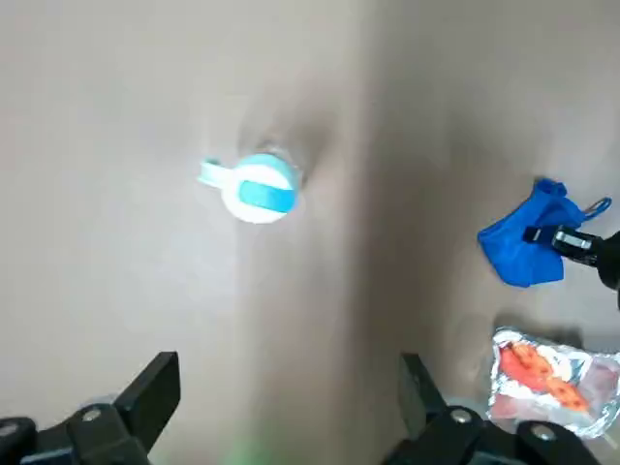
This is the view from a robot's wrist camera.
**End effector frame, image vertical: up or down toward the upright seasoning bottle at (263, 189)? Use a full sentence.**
To aim directly at the upright seasoning bottle at (263, 189), the end effector must shift, in its own camera frame, up.

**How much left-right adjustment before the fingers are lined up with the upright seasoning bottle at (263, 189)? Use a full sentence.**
For the fingers to line up with the upright seasoning bottle at (263, 189), the hand should shift 3.7 centimetres to the left.

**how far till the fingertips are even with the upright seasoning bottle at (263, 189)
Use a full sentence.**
In the pointing direction, the distance still to close between the jaws and the upright seasoning bottle at (263, 189) is 18.6 centimetres.

